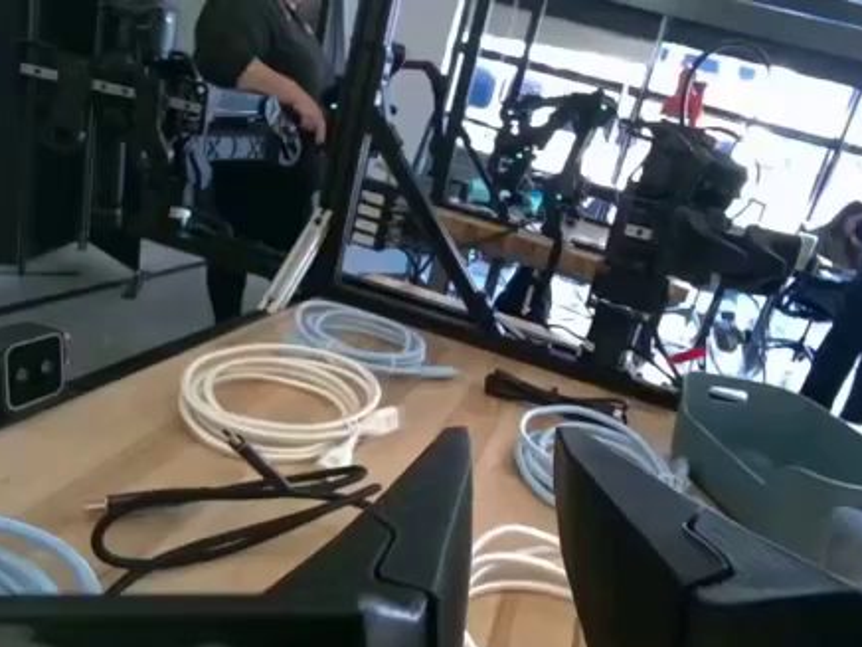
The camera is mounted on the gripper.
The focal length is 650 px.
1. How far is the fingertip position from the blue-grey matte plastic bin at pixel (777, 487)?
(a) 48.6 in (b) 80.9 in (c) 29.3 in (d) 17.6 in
d
